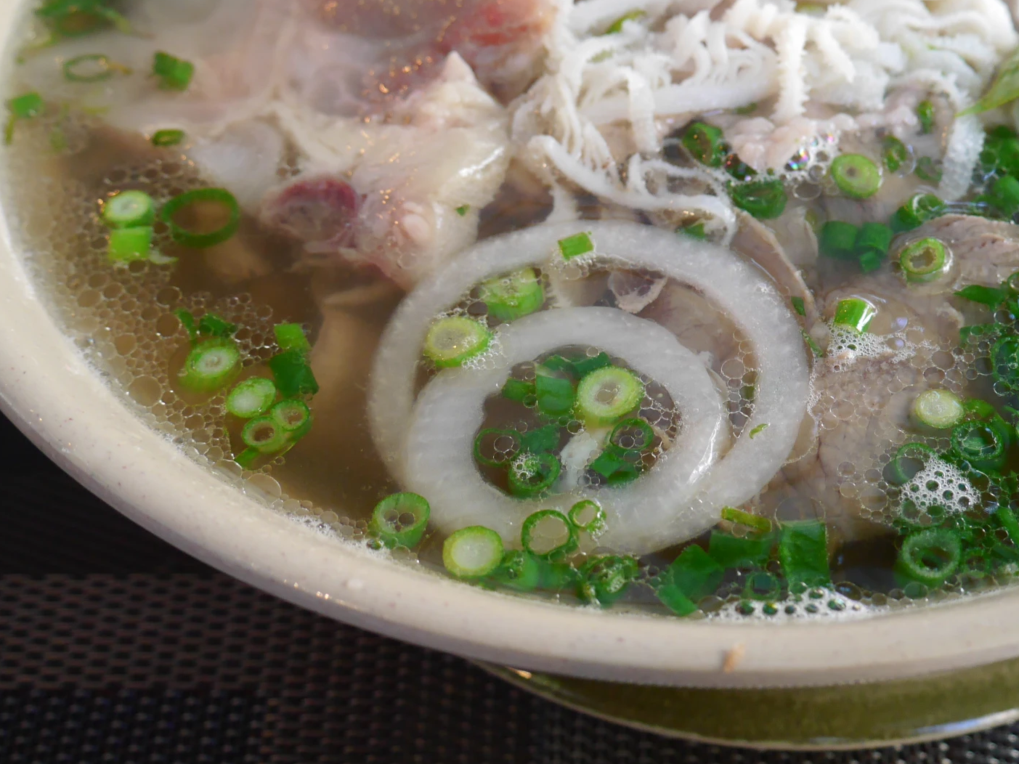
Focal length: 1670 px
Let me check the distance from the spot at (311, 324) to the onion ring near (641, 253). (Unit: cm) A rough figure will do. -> Estimated: 5 centimeters.
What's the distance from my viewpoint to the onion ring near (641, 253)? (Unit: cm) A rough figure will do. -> It's roughly 23 centimeters from the lens.
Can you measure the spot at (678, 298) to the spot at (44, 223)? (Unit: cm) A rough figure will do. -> Roughly 9 centimeters in a straight line.
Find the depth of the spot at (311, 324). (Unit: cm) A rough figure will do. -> Approximately 22 centimeters.
